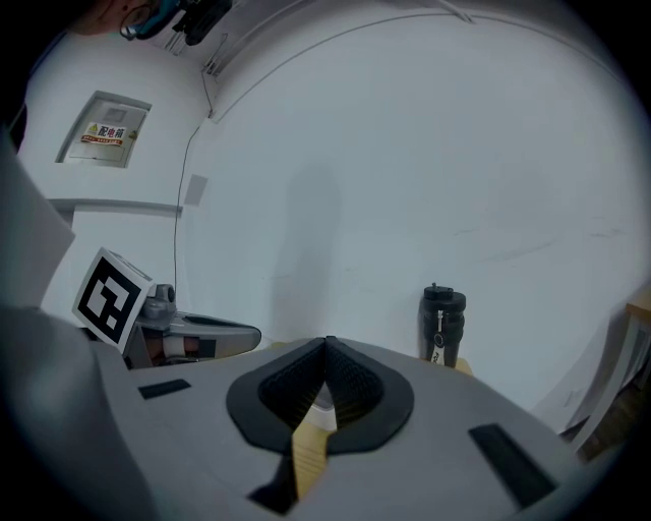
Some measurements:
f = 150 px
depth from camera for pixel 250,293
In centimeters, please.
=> About 57.2 centimeters from the camera.
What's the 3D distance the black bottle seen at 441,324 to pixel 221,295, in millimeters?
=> I'd say 875 millimeters.
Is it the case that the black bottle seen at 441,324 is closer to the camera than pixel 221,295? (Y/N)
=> Y
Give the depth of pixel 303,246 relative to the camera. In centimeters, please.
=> Estimated at 44.7 centimeters.
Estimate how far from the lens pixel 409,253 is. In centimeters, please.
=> The depth is 32.6 centimeters.
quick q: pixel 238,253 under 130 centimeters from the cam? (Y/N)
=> Y
